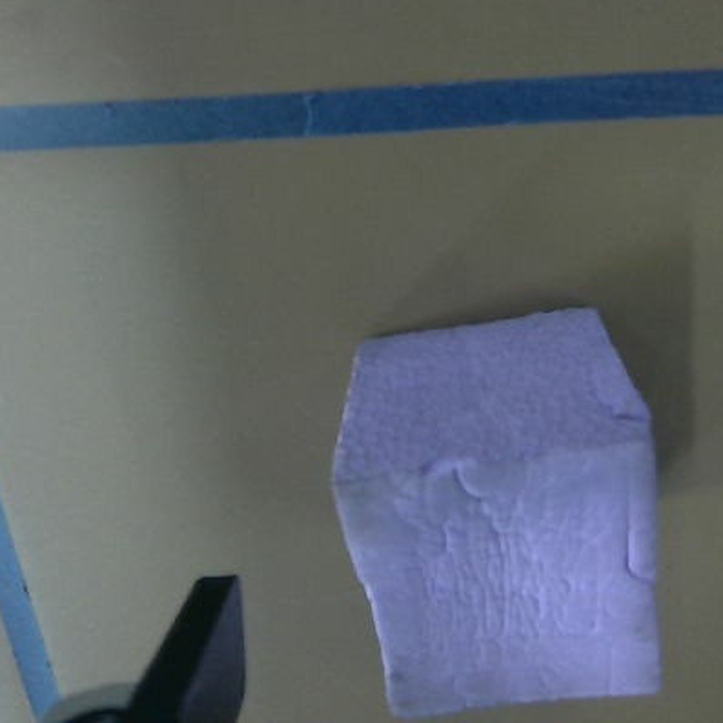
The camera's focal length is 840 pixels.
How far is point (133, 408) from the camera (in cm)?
21.4
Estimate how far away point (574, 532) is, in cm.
15.4
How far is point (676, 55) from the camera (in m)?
0.18
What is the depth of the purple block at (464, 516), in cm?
15.4
